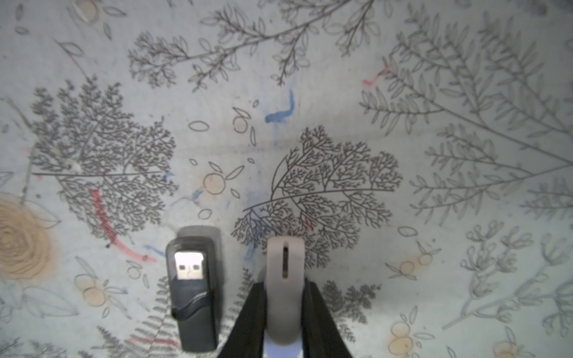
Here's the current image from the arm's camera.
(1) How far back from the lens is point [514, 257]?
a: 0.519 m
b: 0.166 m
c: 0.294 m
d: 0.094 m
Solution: d
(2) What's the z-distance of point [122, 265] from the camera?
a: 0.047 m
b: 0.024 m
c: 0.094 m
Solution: c
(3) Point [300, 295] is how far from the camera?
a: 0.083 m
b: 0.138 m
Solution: a
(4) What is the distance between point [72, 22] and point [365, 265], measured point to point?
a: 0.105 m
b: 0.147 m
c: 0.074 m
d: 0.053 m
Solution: b
